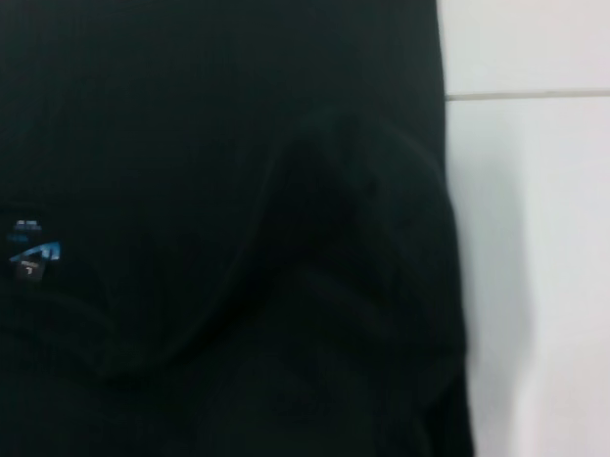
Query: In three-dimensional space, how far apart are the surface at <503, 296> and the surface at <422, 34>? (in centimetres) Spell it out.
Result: eighteen centimetres
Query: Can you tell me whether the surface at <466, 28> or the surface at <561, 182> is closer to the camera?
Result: the surface at <561, 182>
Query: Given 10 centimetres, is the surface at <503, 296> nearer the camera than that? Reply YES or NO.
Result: NO
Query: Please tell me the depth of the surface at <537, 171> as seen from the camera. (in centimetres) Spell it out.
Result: thirty centimetres
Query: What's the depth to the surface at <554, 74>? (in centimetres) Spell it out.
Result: thirty-three centimetres
